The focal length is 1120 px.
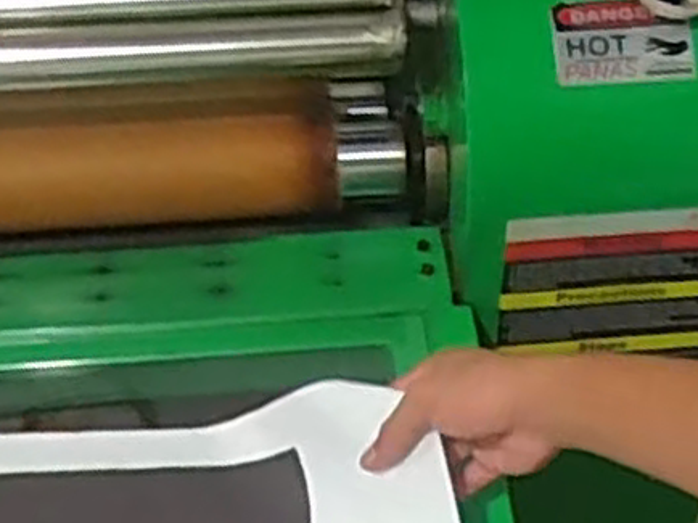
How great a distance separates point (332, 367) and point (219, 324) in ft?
0.323

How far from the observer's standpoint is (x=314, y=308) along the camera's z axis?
0.929 m

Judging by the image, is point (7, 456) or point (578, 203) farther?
point (578, 203)

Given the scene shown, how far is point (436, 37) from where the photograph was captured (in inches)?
37.74

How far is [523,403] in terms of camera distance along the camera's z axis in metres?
0.648

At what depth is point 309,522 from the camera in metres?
0.766

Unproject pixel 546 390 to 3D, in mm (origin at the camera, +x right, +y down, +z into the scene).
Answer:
(113, 74, 636)

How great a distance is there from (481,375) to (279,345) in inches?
11.19

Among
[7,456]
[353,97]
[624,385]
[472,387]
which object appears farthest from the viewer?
[353,97]

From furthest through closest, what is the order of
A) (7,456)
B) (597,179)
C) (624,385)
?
(597,179) → (7,456) → (624,385)

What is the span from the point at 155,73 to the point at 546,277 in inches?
14.75

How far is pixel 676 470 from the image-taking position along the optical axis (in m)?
0.588

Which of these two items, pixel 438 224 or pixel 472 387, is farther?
pixel 438 224

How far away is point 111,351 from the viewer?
91.2 cm

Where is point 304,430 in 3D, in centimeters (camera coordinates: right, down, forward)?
(-3.1, 11.8, 78.6)

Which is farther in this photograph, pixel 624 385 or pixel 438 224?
pixel 438 224

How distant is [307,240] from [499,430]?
37.3 centimetres

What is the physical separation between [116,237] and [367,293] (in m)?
0.223

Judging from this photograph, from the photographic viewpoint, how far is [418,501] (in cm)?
71.9

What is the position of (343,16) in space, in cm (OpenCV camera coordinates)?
(-0.4, -20.5, 93.3)

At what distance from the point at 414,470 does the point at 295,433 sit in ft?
0.337

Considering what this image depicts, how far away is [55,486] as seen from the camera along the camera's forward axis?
2.695 feet

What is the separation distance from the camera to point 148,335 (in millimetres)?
914
